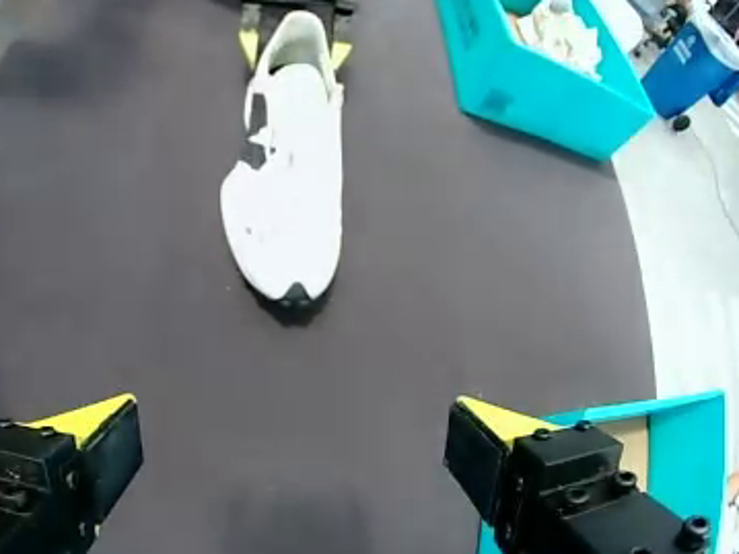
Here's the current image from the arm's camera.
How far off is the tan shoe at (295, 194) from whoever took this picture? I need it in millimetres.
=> 347
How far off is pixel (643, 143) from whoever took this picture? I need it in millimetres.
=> 2325
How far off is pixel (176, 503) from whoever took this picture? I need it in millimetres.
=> 301
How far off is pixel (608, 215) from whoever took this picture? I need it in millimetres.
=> 616
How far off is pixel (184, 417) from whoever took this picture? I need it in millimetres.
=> 329
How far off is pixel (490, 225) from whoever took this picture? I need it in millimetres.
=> 514
